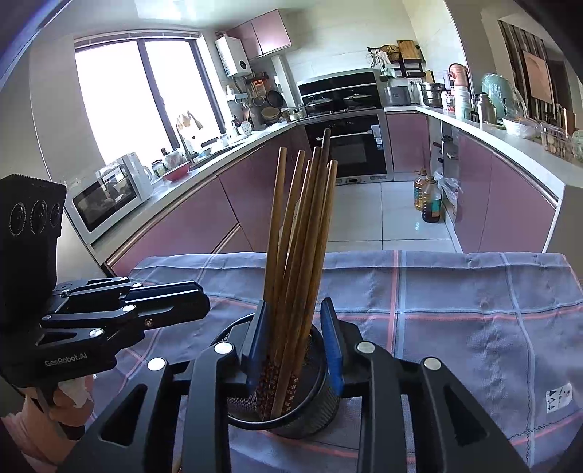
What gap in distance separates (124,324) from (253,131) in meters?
2.563

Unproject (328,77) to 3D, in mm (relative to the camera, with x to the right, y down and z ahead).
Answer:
(400, -1956, 1932)

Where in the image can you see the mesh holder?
(321, 411)

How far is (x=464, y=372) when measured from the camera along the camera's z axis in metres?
0.145

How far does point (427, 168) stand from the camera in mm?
1830

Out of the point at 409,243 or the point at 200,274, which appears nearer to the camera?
the point at 200,274

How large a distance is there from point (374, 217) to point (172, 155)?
1608 millimetres

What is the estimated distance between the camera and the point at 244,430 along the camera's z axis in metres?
0.170

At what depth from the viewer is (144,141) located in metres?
1.250

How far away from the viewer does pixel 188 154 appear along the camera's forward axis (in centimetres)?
143.5

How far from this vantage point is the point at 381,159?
6.604 feet

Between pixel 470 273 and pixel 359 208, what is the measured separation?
5.755 feet

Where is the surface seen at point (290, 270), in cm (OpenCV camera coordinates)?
(-0.1, 1.2, 13.5)

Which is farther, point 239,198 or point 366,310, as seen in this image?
point 239,198

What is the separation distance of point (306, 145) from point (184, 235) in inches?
69.20

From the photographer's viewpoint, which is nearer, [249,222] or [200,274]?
[200,274]

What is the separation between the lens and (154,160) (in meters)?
1.352

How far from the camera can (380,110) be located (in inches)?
66.09
